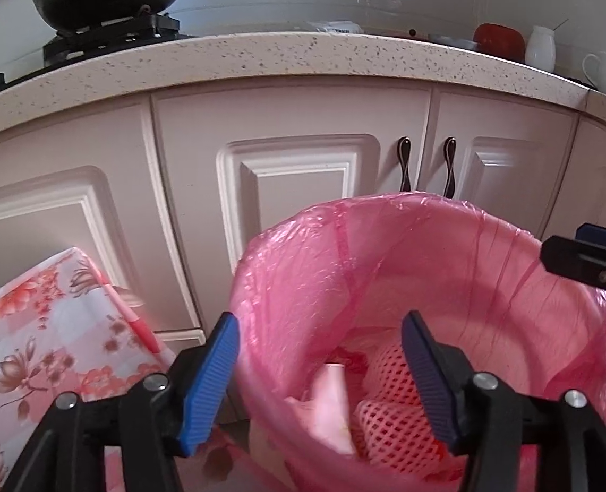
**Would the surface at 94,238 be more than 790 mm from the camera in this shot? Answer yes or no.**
no

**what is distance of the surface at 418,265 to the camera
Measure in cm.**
29.0 cm

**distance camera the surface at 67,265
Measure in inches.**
11.7 in

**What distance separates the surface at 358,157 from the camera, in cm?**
35.0 cm

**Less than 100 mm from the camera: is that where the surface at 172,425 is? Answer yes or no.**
yes

